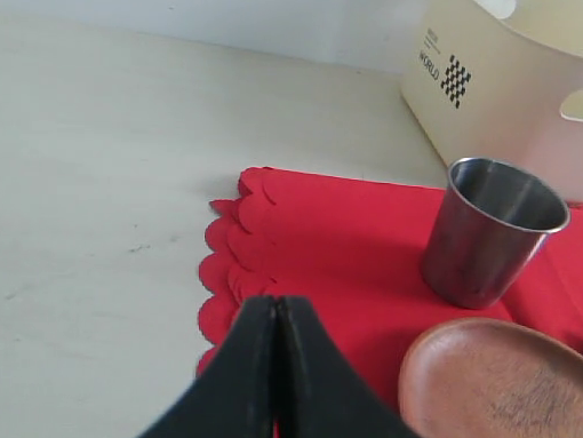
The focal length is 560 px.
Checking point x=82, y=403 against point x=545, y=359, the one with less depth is point x=82, y=403.
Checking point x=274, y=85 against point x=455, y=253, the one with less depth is point x=455, y=253.
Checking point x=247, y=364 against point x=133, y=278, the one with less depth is point x=247, y=364.
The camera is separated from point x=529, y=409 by 31.7 cm.
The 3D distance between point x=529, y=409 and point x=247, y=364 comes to 27.7 cm.
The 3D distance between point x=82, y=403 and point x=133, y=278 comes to 8.3 cm.
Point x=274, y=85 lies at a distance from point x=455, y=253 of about 30.3 cm.
